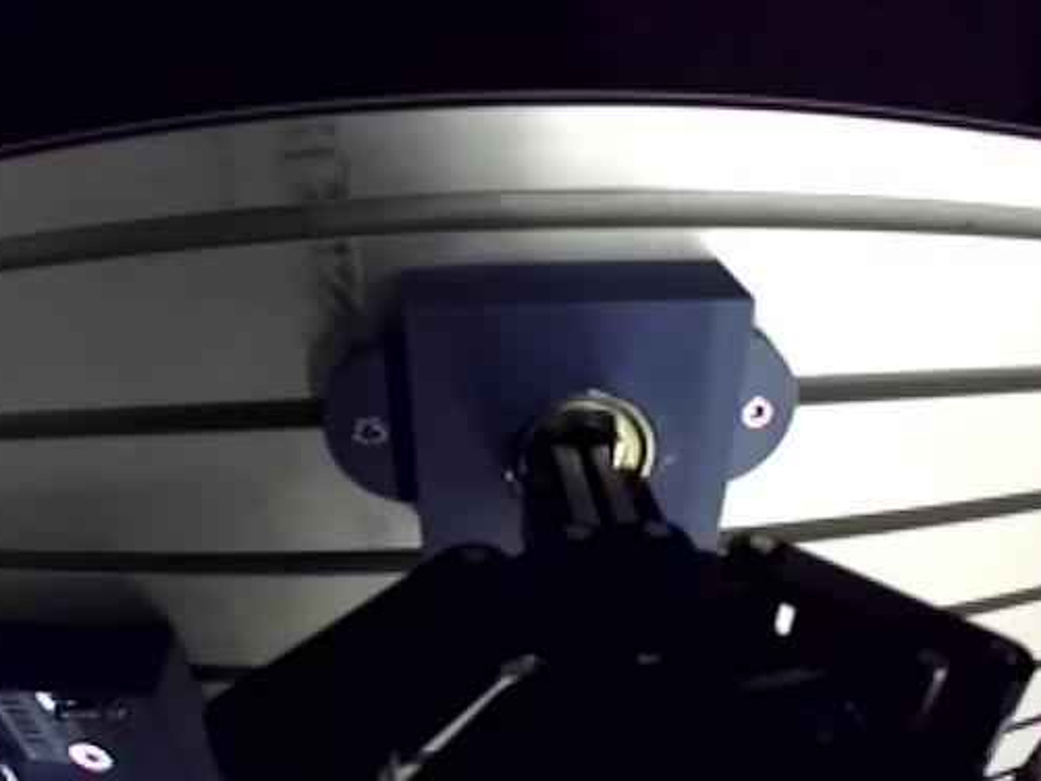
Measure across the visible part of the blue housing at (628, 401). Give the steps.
Actual size ≈ 11.8 cm
Edge pixels: (324, 417), (795, 393)
Size in the image = √((795 - 324)² + (417 - 393)²) = 472 px
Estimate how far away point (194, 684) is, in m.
0.245
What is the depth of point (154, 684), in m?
0.217
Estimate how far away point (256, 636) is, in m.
0.241
